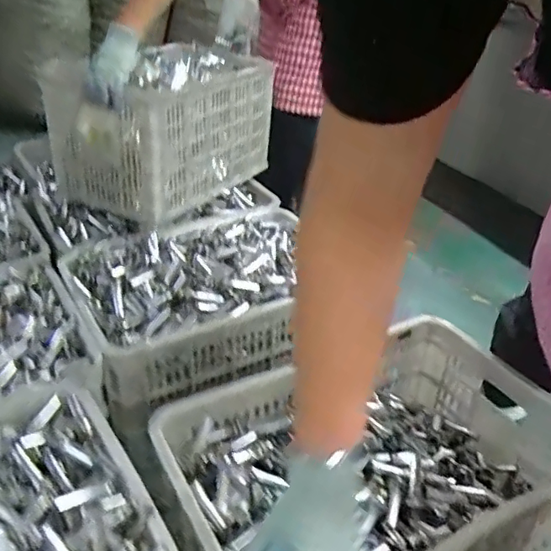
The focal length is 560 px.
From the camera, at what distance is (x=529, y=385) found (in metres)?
0.873

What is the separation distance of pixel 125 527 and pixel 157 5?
895 mm

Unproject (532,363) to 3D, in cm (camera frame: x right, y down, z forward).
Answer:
(43.5, 14.9, 95.3)

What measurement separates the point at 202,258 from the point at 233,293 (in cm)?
10.3

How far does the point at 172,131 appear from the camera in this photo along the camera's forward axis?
1.085m

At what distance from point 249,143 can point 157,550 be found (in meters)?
0.951

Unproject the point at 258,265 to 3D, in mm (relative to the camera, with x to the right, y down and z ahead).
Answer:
(-33, -18, 1073)

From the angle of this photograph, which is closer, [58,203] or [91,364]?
[91,364]

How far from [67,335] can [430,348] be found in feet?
2.018

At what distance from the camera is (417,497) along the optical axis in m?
0.739

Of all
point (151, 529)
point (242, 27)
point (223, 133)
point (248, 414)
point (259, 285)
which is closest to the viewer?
point (151, 529)

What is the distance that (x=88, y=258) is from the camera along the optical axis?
1.090 meters

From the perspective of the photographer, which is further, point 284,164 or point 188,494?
point 284,164

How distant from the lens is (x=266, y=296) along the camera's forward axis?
3.354 ft

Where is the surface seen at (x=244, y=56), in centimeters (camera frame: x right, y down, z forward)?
(-7.5, -51.9, 133.5)

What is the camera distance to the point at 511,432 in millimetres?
914

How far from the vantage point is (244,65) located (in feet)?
4.349

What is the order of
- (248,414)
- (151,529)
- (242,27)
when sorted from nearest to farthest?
(151,529) → (248,414) → (242,27)

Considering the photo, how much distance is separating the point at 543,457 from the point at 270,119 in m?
0.949

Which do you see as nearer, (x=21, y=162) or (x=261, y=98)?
(x=261, y=98)

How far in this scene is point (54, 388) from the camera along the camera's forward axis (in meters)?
0.847

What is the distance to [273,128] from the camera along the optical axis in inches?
55.40

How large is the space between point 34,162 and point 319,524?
4.379 ft
